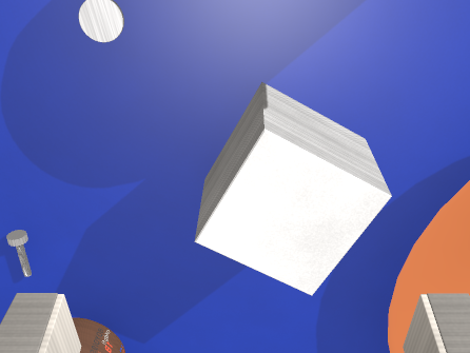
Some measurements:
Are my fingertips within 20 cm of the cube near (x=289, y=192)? Yes.
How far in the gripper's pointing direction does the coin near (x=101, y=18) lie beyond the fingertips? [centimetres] 13.2 cm.
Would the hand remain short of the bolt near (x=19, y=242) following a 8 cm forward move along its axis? Yes.
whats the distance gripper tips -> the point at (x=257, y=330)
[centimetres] 17.6 cm.
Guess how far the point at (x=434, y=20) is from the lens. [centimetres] 21.8 cm.
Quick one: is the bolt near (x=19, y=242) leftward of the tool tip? Yes.
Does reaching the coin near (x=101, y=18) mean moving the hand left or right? Left.
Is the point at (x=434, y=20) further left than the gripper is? No.
